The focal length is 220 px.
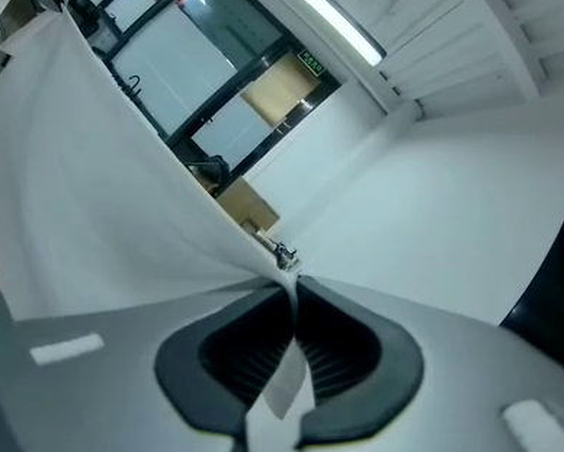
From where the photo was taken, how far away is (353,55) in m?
1.81

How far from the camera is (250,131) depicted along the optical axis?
2.45 metres

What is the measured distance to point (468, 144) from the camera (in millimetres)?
1016

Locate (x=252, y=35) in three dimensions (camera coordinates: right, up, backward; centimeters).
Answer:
(-42.0, 230.7, -205.6)

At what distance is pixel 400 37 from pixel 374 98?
0.81 meters

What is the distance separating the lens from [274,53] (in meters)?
2.12

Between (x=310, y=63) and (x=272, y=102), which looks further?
(x=272, y=102)

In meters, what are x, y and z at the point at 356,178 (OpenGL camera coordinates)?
(0.733, 0.451, -2.033)

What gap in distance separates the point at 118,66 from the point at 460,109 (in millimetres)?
3986

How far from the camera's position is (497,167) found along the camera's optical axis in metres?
0.75

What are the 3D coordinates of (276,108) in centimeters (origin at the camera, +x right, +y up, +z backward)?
(-7.7, 139.1, -236.2)

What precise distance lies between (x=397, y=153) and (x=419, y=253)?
120.1cm

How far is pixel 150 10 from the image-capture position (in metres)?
1.81

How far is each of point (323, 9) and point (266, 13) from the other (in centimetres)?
149.0

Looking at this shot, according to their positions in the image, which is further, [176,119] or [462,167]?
[176,119]

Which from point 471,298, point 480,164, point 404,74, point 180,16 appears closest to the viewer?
point 471,298

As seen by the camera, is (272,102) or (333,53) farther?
(272,102)

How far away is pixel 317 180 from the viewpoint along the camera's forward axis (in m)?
2.23

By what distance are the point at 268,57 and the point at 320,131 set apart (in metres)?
1.18

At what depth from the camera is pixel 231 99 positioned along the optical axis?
2308 mm

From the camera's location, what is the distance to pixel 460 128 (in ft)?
3.88

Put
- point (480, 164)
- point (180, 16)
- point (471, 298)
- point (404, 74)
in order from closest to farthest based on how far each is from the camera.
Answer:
point (471, 298) < point (480, 164) < point (404, 74) < point (180, 16)

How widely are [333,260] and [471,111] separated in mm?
1534
